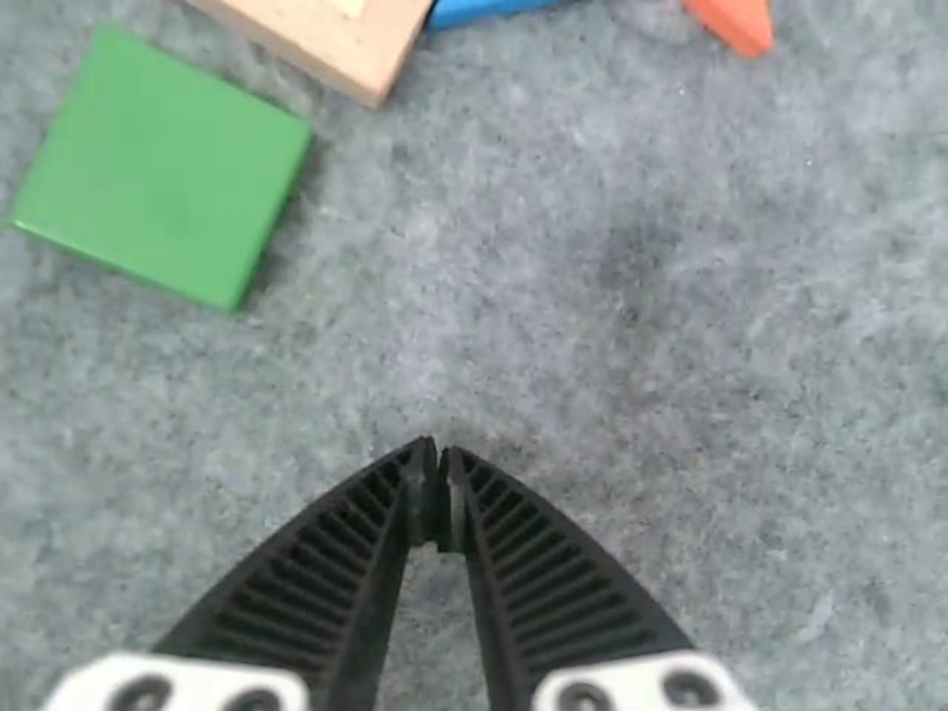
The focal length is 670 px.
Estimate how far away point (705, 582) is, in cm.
15.1
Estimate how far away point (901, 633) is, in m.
0.169
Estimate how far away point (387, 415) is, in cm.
12.8
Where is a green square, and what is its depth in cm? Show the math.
Position in the image: (162, 165)
Edges: (119, 268), (208, 72)
Apparent size = sqrt((208 - 119)^2 + (268 - 72)^2) = 215 px
Real size ≈ 3.5 cm
Depth = focal length * real size / apparent size = 670 * 3.5 / 215 = 10.9 cm
